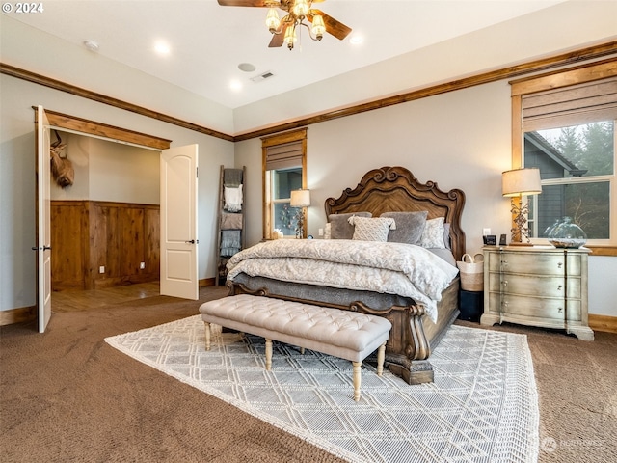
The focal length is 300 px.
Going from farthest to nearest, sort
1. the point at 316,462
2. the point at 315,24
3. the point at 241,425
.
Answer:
the point at 315,24 → the point at 241,425 → the point at 316,462

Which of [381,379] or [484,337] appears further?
[484,337]

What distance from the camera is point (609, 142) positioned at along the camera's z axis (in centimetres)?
319

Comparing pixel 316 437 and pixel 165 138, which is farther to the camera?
pixel 165 138

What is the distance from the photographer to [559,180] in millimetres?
3428

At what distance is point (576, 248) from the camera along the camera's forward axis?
9.52 feet

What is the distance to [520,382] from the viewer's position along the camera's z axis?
1998 mm

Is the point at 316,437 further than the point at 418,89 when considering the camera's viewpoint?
No

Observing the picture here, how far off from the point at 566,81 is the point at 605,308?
2.45m

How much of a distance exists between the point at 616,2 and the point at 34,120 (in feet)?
21.2

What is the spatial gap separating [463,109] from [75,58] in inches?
201

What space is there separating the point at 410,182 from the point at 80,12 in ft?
14.5

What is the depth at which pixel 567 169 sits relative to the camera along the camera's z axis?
3.40 meters

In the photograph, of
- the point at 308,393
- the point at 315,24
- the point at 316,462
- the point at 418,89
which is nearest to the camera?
the point at 316,462

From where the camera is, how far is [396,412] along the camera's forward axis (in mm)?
1680

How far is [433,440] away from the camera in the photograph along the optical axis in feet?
4.77

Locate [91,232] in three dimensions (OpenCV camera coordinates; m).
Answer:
(-4.02, 0.03, 5.61)

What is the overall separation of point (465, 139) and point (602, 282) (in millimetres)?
2133

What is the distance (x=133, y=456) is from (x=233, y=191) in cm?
505

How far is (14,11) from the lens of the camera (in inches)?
133

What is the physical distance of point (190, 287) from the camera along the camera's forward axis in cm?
462

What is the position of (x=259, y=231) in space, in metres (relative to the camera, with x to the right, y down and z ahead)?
(-0.97, -0.01, 6.03)

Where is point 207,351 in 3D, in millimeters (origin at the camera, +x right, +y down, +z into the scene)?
(-843, 1005, 2535)
